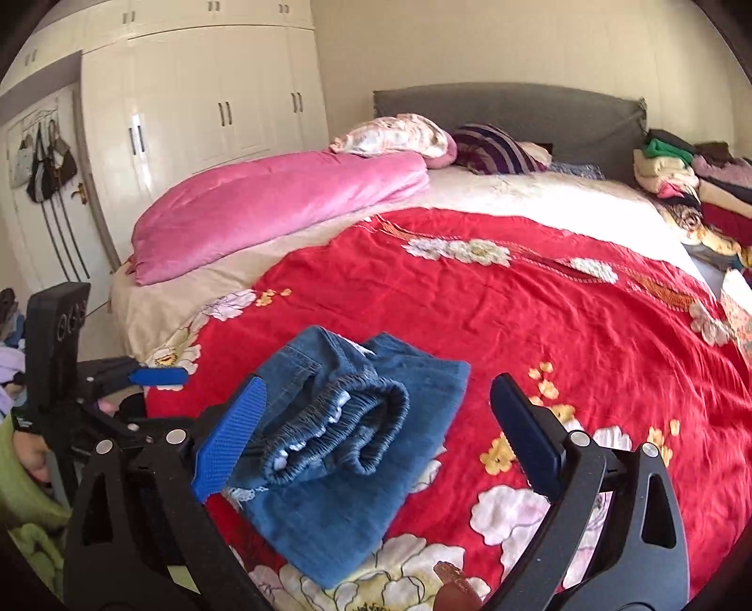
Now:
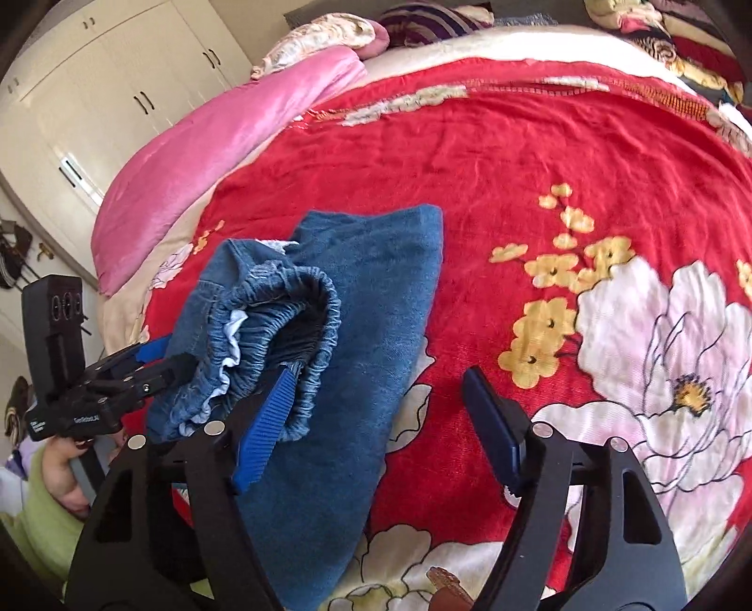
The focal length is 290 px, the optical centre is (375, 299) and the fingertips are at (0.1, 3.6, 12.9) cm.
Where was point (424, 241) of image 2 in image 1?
[457, 384]
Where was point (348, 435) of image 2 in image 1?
[391, 478]
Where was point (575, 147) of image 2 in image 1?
[568, 334]
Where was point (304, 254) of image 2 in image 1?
[378, 364]
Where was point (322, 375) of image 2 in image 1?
[390, 442]
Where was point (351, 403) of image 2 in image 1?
[399, 461]
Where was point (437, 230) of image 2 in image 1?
[465, 378]
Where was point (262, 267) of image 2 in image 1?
[369, 372]
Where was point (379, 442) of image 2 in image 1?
[408, 485]
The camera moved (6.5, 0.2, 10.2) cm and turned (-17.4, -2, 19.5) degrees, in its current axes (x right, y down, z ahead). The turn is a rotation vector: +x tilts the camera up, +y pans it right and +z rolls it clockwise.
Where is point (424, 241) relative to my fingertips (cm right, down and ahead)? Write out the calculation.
Match in image 1: (457, 384)
Lens distortion: too large to triangulate
Depth by eye ≈ 14.8 cm
Right of the camera = (x − centre x) × depth / focal length = (424 − 375) × 14.8 / 290 = 2.5 cm
Down from the camera = (y − centre y) × depth / focal length = (241 − 299) × 14.8 / 290 = -3.0 cm
From the fingertips = (right, down, depth) − fingertips = (2.5, -3.0, 14.8) − (0.1, 3.6, 12.9) = (2.4, -6.6, 1.9) cm
Between the fingers? no
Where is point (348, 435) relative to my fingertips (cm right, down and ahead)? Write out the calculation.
Match in image 1: (391, 478)
Lens distortion: too large to triangulate
Depth by eye ≈ 11.4 cm
Right of the camera ≈ -1.2 cm
Down from the camera ≈ 5.8 cm
From the fingertips = (right, down, depth) − fingertips = (-1.2, 5.8, 11.4) − (0.1, 3.6, 12.9) = (-1.3, 2.2, -1.5) cm
Between the fingers? maybe
